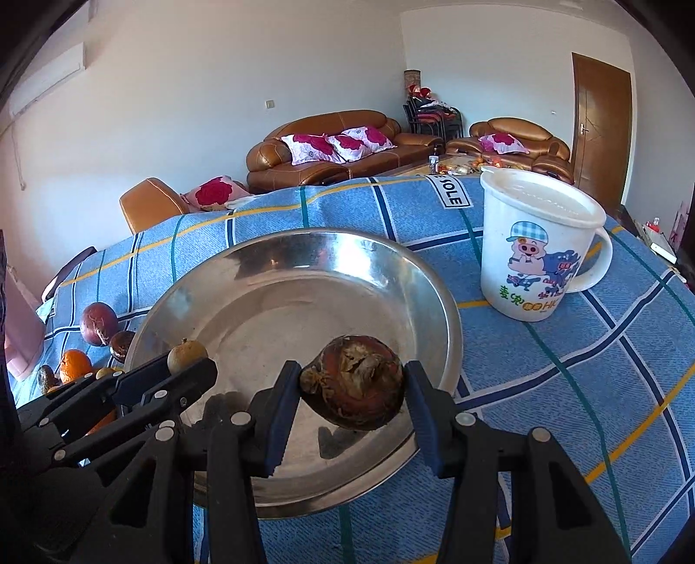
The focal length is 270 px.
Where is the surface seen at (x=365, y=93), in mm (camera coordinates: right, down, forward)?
(191, -2714, 2756)

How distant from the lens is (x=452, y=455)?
6.2cm

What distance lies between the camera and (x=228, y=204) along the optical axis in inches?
58.38

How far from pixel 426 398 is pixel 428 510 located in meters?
0.07

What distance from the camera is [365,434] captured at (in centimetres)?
13.3

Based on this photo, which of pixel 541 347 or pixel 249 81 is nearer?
pixel 541 347

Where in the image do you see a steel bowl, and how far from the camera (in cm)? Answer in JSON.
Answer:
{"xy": [413, 278], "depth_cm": 18.7}

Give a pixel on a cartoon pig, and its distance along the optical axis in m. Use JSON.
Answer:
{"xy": [536, 247], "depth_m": 0.134}

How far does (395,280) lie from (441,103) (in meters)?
4.06

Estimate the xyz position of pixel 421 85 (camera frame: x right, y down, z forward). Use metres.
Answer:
(1.113, -3.358, 3.084)

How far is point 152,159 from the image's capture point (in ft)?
5.16

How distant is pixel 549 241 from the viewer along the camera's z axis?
125mm

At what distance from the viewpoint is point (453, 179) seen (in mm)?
260

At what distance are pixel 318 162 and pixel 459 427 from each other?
2227 millimetres

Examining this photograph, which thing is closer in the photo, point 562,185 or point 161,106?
point 562,185

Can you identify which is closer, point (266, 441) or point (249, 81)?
point (266, 441)

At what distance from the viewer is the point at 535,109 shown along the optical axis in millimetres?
2167

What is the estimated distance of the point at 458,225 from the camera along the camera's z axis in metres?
0.24

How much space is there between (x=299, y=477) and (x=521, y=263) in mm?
184

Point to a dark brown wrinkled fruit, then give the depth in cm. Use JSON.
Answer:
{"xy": [354, 388], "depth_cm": 10.0}

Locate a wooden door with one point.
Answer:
(601, 125)
